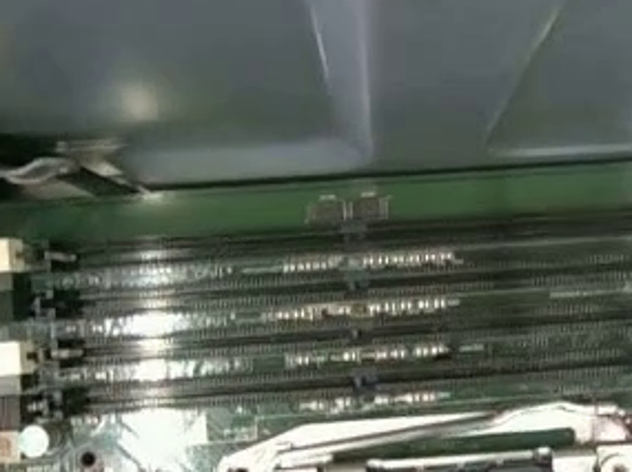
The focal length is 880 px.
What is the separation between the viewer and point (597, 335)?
185mm

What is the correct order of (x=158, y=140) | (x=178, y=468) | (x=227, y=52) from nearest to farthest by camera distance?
(x=227, y=52)
(x=158, y=140)
(x=178, y=468)

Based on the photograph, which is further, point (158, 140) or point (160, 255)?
point (160, 255)

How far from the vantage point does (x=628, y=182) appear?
18.8cm

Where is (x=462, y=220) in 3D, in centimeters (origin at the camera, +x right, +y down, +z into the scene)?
(3.2, -0.3, 19.0)

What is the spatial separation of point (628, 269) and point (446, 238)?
0.040 metres

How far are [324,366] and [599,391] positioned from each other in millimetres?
60

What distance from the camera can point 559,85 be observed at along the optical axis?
13.1 centimetres

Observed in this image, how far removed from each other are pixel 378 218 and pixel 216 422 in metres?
0.056

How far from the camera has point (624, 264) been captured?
186 millimetres

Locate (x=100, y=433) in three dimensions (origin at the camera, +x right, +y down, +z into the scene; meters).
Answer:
(-0.046, 0.043, 0.193)

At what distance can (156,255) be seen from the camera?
194 mm

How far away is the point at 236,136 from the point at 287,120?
0.015 m

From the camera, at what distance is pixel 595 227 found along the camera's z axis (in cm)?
18.7

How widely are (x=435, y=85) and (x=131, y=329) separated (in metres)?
0.095

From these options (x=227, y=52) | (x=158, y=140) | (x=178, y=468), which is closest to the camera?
(x=227, y=52)

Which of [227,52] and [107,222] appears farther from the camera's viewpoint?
[107,222]

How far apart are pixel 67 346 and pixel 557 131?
10.9cm

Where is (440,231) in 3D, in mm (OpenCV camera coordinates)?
(27, -1, 190)

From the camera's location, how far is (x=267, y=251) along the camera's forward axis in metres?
0.193

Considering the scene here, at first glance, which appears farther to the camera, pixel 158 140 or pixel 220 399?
pixel 220 399

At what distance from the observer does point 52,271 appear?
0.621 feet

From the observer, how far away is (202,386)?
0.630ft
